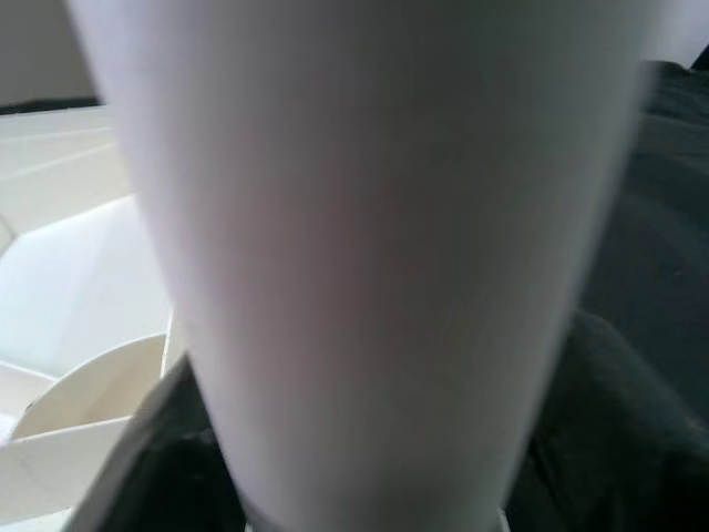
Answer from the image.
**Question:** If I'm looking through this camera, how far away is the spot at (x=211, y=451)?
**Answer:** 6.0 centimeters

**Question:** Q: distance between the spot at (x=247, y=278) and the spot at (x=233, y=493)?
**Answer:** 3.1 centimeters

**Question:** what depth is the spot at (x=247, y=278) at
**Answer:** 5.5 centimeters

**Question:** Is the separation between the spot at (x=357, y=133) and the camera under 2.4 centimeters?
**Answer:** No

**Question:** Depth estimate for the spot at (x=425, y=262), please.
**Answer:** 5.2 centimeters

